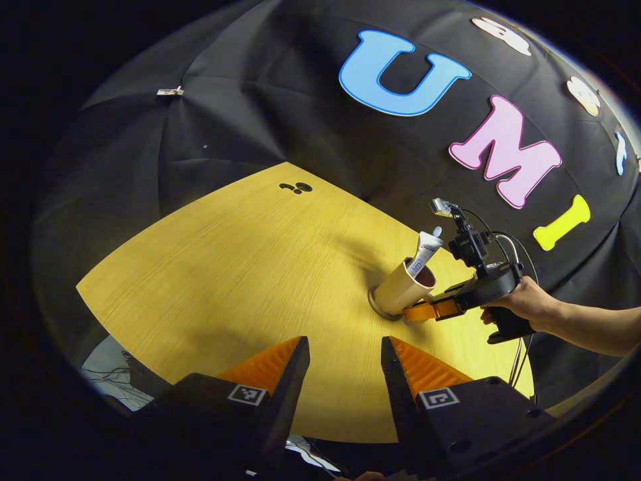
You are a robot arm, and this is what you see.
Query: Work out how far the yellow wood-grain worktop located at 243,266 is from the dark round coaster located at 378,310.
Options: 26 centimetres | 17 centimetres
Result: 26 centimetres
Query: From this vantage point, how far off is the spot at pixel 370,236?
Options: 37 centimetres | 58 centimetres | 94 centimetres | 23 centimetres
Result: 58 centimetres
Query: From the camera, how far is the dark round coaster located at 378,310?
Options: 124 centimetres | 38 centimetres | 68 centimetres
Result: 38 centimetres
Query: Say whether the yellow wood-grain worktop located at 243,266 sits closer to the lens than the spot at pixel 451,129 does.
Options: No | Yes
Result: Yes
